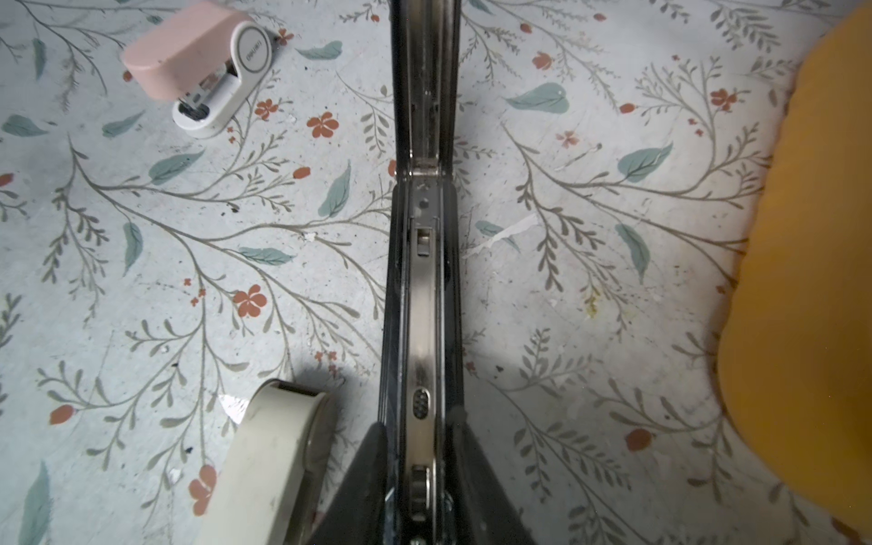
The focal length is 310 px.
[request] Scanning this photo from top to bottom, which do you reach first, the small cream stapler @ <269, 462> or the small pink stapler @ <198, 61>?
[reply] The small pink stapler
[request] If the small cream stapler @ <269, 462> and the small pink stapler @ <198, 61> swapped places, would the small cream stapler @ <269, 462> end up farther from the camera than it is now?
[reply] Yes
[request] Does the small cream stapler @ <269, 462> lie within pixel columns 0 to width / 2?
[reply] Yes
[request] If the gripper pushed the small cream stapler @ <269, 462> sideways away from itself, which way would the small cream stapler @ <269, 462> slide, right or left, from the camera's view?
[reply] Left
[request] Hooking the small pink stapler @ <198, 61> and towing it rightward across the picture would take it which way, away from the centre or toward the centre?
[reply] Toward the centre
